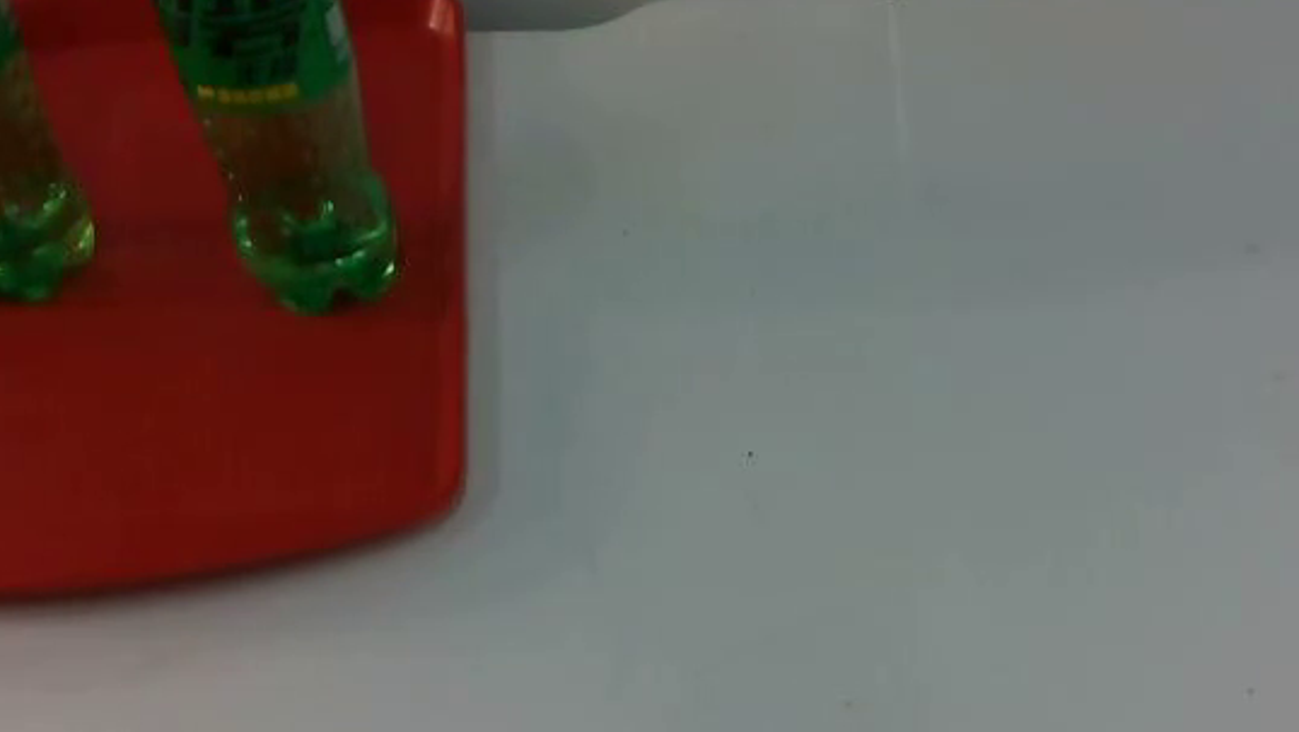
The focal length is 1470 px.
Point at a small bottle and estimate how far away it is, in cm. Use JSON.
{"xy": [249, 8], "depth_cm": 47.7}
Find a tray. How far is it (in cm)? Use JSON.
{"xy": [153, 426], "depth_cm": 53.9}
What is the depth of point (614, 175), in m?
0.636
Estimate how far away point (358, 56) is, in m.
0.692
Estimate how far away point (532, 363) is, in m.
0.562
